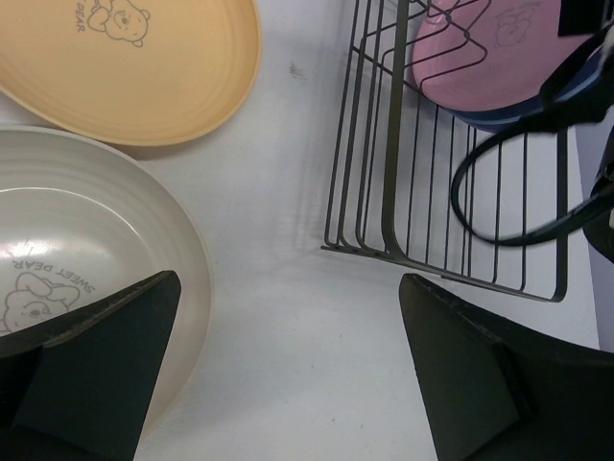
Estimate depth: point (x=473, y=380).
8.7 cm.

Depth reading at point (x=96, y=41)?
24.9 cm.

the camera and point (x=256, y=73) less than 62 cm apart? (yes/no)
Yes.

Less than 53 cm between the lens and point (x=593, y=55)? (yes/no)
Yes.

Checking: how far is point (x=335, y=113) from my camera right now?
36.3 cm.

What's the as-the-crow-flies distance from point (x=96, y=41) to point (x=256, y=73)?
11.1 cm.

